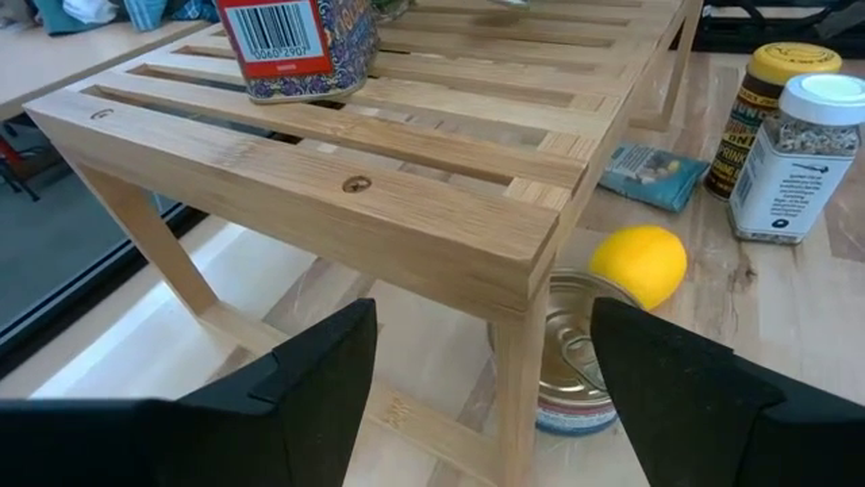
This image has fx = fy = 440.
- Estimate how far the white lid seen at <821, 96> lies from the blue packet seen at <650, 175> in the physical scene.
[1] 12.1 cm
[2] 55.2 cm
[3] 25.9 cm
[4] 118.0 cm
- 1
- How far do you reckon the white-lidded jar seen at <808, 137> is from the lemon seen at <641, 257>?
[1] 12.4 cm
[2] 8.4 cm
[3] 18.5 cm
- 1
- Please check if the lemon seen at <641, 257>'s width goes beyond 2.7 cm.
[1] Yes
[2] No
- 1
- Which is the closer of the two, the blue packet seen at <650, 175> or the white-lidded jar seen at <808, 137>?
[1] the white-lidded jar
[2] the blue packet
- 1
